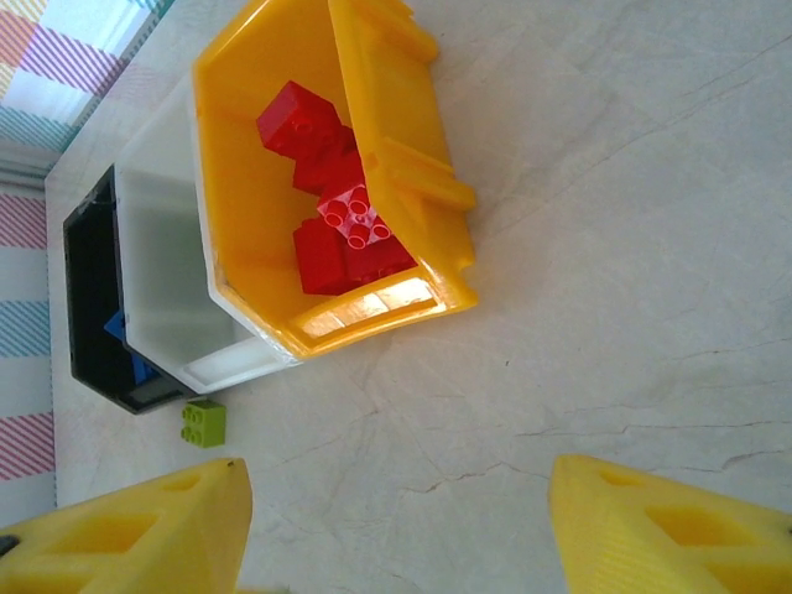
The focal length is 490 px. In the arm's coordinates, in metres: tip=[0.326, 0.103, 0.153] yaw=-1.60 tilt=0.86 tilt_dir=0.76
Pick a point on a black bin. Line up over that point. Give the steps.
Black bin: pixel (88, 309)
Spot straight below the gripper: (614, 407)
Gap right in the picture ≈ -0.410 m
Gap up in the picture ≈ 0.063 m
Picture right, in the arm's axes = (cos(yaw), sin(yaw)) = (cos(-1.60), sin(-1.60)) = (-0.029, -1.000)
Picture up, in the arm's axes = (-sin(yaw), cos(yaw)) = (1.000, -0.029)
Move = gap right × picture right + gap up × picture up = -0.410 × (-0.029, -1.000) + 0.063 × (1.000, -0.029) = (0.075, 0.408) m
Goal = tip + move = (0.326, 0.103) + (0.075, 0.408) = (0.401, 0.511) m
Distance to move = √(0.075² + 0.408²) = 0.415 m
Already lined up (within 0.02 m)? 0.415 ≥ 0.02, so no
